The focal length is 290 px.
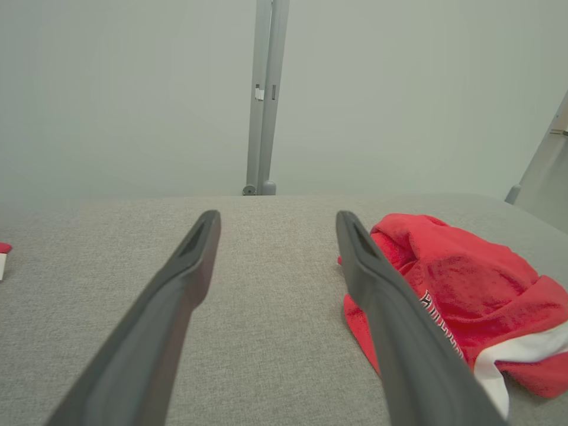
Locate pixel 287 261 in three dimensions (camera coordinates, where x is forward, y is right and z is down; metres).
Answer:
(0.335, 0.005, 0.055)

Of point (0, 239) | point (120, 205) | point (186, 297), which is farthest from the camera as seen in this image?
point (120, 205)

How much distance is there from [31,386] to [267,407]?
0.169 m

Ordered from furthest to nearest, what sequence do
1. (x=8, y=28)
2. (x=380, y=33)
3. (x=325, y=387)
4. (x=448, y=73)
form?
1. (x=448, y=73)
2. (x=380, y=33)
3. (x=8, y=28)
4. (x=325, y=387)

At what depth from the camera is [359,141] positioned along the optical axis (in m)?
0.828

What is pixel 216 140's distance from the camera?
0.704 metres

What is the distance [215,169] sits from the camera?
743 mm

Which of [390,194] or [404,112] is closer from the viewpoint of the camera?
[390,194]

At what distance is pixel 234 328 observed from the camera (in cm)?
25.4

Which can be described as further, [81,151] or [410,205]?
[81,151]

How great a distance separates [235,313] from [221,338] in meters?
0.027

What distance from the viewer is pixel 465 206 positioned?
0.555 meters

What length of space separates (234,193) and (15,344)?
0.608 m

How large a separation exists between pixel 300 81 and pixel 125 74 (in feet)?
1.302

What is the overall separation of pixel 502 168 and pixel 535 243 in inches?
27.74

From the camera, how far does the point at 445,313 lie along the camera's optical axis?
0.262m

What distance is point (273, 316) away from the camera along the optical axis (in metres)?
0.270

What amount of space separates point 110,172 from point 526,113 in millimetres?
1244

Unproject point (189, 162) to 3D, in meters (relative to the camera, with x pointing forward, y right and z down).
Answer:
(0.713, -0.238, -0.128)

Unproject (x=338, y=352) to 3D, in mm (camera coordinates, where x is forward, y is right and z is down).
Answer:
(250, 46, 118)

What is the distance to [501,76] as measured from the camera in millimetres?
837

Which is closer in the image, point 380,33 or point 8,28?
point 8,28

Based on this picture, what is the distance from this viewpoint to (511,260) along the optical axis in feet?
0.926
